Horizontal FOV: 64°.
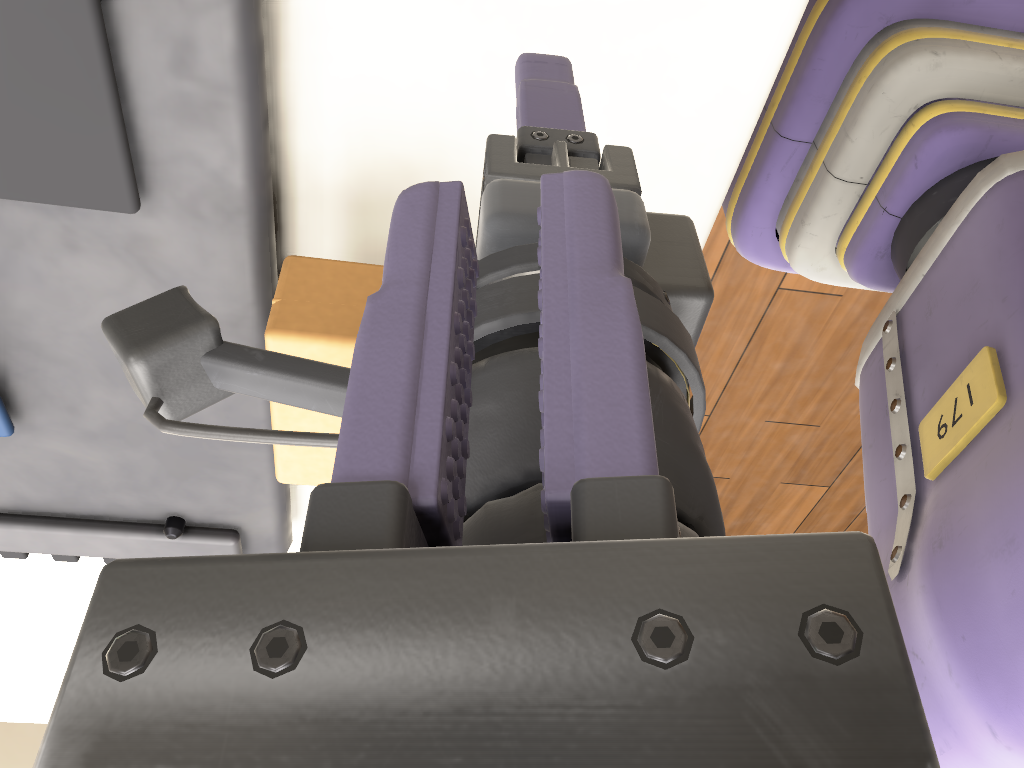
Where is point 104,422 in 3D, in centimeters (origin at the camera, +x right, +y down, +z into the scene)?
(-22.5, 2.1, 45.5)

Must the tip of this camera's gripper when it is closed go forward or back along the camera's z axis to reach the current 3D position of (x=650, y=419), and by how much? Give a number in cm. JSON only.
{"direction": "back", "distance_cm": 3.7}

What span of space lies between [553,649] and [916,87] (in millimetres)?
584

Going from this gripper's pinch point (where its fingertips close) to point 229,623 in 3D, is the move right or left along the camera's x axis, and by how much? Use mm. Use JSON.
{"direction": "left", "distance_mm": 23}

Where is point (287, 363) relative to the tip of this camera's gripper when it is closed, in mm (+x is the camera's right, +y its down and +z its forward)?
(-53, 21, 70)

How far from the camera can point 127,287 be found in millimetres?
383

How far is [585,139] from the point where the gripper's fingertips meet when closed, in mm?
103

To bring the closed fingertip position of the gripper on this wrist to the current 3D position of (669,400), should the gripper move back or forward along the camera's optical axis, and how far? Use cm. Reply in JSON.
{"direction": "forward", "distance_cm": 3.8}

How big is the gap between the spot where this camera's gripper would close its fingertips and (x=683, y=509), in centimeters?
6.7

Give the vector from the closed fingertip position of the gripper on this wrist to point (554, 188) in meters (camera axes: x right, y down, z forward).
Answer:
(0.007, -0.002, -0.010)

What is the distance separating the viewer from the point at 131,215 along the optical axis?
1.158 feet

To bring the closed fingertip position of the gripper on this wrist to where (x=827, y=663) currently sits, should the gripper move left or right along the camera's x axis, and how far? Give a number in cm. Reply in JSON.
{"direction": "right", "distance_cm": 2.5}

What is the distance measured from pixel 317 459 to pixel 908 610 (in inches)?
11.04

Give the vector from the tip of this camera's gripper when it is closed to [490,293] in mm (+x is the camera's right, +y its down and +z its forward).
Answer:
(-4, 7, 46)

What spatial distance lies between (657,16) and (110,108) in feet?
0.692

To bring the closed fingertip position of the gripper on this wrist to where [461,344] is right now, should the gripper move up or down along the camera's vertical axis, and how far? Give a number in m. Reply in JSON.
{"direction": "down", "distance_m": 0.020}

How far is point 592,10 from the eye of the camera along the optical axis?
322 millimetres

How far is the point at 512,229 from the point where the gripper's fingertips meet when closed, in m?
0.059

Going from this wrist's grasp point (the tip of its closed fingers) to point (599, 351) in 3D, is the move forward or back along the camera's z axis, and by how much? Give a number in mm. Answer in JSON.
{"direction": "back", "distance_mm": 31}

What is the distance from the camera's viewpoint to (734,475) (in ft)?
6.001
